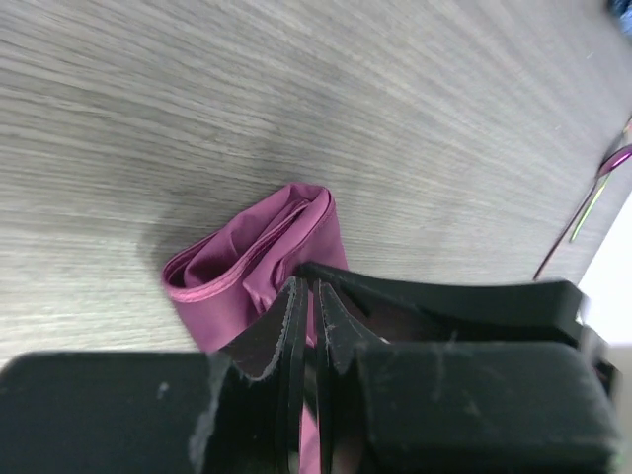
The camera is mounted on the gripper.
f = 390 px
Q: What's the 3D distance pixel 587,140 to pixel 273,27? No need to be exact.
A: About 41 centimetres.
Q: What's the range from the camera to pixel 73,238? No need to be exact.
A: Roughly 14 centimetres from the viewpoint.
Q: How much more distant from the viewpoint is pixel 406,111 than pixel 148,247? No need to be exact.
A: Looks like 6 centimetres.
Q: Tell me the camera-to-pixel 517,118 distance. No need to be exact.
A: Depth: 31 centimetres.
